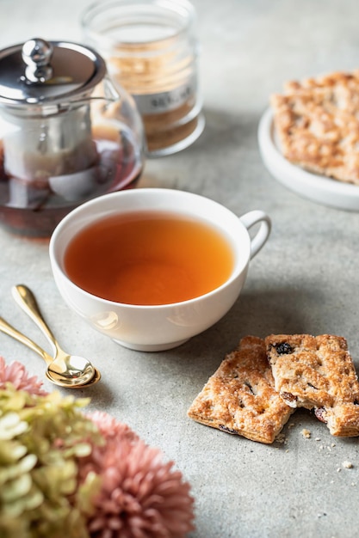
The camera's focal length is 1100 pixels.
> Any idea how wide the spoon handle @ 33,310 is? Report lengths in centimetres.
0.7 centimetres
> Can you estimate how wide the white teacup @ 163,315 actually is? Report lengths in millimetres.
103 millimetres
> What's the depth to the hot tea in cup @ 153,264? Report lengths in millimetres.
562 millimetres
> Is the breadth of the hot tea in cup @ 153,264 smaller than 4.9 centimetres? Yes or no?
no
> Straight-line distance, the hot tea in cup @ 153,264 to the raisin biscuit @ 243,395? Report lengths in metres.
0.087 metres
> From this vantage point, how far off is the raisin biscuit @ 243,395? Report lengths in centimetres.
52.0 centimetres
